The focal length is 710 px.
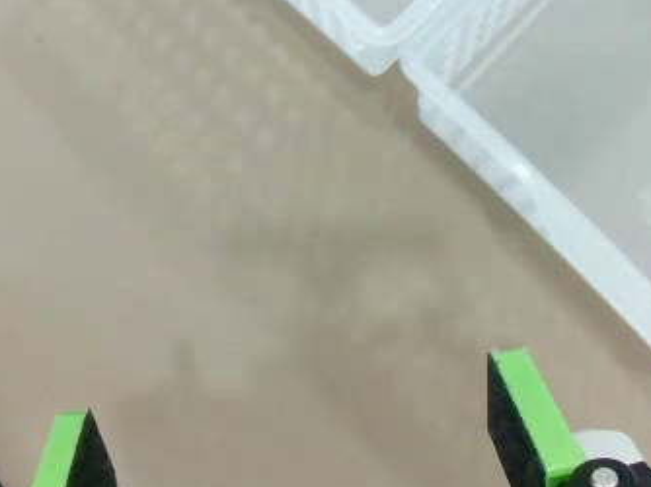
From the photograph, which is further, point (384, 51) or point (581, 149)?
point (581, 149)

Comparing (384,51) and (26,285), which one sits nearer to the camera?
(384,51)

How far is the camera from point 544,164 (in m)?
0.269

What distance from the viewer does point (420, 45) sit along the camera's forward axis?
0.200m

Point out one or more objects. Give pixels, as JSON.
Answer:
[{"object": "larger white lattice plastic basket", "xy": [566, 201]}]

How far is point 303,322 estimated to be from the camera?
27.0 cm

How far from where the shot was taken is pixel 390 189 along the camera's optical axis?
272mm

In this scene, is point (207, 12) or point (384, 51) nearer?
point (384, 51)

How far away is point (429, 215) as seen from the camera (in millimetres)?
271

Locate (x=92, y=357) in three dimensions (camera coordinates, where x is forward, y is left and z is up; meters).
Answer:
(0.272, 0.093, -0.047)

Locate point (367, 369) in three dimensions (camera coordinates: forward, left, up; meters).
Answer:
(0.269, -0.016, -0.048)

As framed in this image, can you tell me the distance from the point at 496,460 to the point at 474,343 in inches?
1.88

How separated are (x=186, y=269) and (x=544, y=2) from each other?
0.596 feet

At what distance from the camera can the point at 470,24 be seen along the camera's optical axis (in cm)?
21.7

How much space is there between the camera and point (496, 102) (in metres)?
0.270

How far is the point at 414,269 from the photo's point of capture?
270mm

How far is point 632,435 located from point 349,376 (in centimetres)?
11.9

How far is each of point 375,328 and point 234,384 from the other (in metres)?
0.058
